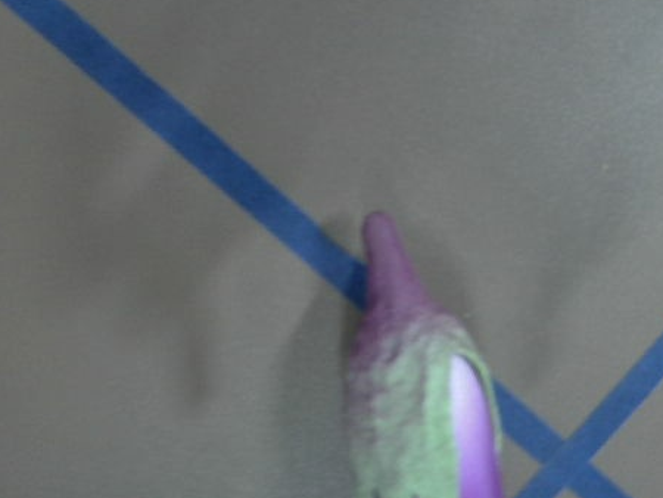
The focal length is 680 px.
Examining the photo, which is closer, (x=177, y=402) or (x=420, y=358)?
(x=420, y=358)

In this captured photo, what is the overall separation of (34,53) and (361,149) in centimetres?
8.5

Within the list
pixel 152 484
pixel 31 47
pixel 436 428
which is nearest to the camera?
pixel 436 428

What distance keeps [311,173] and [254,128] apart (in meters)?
0.019

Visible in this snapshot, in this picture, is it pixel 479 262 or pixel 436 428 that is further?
pixel 479 262

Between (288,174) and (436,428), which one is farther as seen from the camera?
(288,174)

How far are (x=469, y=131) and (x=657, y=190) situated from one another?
5.5 centimetres

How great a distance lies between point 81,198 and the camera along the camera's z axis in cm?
17.8

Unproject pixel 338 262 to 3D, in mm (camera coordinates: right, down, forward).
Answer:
(2, 4, 184)

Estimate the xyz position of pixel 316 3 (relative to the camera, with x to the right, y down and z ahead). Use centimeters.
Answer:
(-0.4, -6.2, 17.3)

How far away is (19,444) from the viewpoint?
0.617 feet

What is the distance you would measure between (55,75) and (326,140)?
7.0 centimetres

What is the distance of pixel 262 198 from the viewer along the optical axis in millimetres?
180

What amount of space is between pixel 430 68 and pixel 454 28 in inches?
0.46

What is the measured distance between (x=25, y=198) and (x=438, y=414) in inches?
4.58

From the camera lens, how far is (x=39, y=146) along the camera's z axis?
0.175m

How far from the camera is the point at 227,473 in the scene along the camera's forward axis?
193mm

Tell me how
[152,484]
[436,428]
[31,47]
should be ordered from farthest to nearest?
[152,484]
[31,47]
[436,428]

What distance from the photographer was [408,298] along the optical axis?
0.166m

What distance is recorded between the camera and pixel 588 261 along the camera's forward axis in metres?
0.188

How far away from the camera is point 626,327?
0.628ft

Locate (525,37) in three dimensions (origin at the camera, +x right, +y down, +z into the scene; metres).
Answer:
(0.051, -0.055, 0.177)

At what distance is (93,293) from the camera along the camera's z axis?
0.182m
